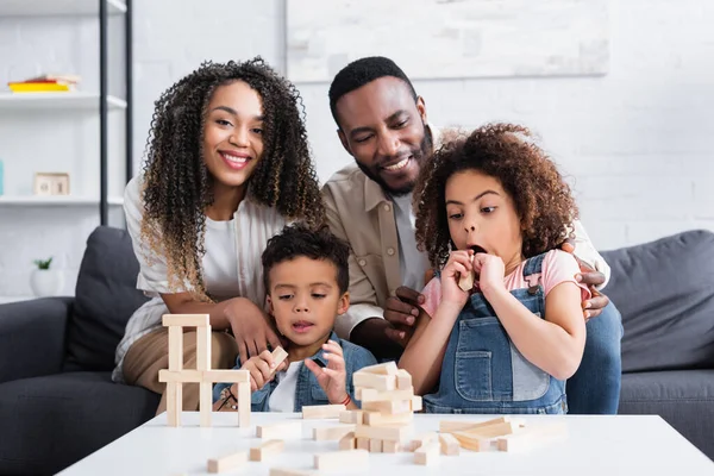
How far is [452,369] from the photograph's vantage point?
155cm

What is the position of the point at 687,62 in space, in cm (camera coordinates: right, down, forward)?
(119, -63, 312)

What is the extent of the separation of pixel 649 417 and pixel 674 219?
2.00 meters

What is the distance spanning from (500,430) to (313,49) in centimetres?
237

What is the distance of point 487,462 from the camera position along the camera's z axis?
3.29 feet

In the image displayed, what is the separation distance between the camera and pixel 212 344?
1814mm

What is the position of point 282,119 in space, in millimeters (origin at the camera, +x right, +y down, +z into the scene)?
(-174, -278, 2025)

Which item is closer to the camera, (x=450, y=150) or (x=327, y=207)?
(x=450, y=150)

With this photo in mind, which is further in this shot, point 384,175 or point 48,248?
point 48,248

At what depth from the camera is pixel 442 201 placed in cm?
181

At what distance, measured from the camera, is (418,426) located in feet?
3.96

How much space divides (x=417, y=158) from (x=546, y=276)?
21.6 inches

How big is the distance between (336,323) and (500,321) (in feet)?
1.88

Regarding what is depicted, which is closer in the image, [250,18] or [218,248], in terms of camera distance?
[218,248]

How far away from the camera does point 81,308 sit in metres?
2.41

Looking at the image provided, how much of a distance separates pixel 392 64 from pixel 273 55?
1322 millimetres

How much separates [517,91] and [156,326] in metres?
1.69

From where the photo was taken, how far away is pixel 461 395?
1.53 metres

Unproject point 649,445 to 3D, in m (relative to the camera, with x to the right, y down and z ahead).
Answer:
(0.37, 0.26, 1.09)

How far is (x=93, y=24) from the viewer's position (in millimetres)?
3492

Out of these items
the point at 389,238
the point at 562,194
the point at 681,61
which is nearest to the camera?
the point at 562,194

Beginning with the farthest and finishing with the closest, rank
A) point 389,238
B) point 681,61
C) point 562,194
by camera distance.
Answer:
point 681,61, point 389,238, point 562,194

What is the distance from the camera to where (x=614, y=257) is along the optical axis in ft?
8.20
